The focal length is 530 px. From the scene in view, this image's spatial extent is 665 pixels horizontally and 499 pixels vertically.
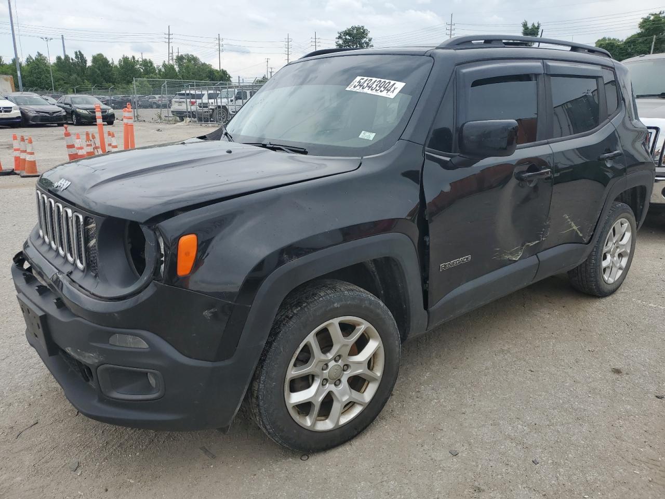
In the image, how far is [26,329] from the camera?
267 cm

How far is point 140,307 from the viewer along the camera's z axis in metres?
1.96

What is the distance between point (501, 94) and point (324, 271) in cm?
166

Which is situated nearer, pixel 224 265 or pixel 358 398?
pixel 224 265

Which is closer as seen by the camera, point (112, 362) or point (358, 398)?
point (112, 362)

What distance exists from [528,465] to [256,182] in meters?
1.77

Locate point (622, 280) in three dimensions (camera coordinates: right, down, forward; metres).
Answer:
(2.45, 0.26, 4.45)

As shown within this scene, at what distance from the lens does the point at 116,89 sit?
1725 inches

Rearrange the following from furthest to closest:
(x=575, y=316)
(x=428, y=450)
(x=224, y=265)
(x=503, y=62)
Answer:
(x=575, y=316) > (x=503, y=62) > (x=428, y=450) > (x=224, y=265)

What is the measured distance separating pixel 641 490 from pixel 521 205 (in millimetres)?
1575

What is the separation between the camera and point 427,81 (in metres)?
2.82

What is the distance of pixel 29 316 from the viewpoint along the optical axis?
2455mm

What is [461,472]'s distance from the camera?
7.75 feet

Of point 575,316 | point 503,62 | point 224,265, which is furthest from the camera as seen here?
point 575,316

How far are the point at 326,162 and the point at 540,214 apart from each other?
152 centimetres

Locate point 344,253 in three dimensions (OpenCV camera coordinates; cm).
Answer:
(5, 2, 231)

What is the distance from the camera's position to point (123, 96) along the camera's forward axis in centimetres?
3803

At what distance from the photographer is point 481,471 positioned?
93.4 inches

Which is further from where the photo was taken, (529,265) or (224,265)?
(529,265)

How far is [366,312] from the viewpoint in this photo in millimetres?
2412

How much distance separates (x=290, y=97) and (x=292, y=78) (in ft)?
0.77

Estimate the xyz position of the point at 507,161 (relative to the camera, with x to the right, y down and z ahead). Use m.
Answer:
(1.00, -0.50, 3.01)

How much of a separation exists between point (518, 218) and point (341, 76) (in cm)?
137
